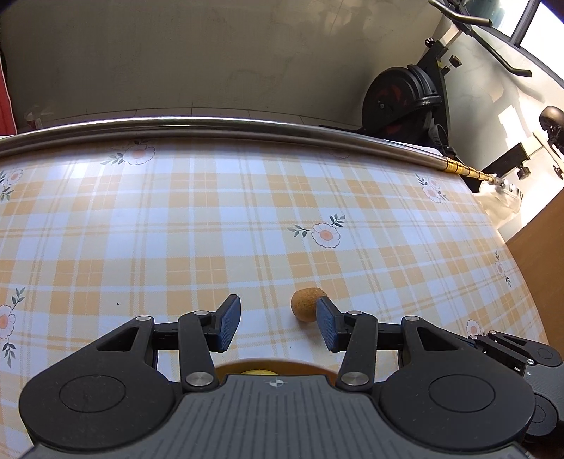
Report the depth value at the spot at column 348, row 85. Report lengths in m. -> That's 1.244 m.
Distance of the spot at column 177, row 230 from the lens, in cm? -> Approximately 22.2 cm.
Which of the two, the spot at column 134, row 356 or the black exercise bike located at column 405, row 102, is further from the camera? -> The black exercise bike located at column 405, row 102.
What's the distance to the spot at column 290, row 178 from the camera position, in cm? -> Estimated at 29.9 cm.
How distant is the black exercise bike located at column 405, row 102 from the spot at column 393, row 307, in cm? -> Somewhere around 108.9 cm.
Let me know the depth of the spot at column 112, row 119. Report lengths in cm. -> The depth is 25.3 cm.
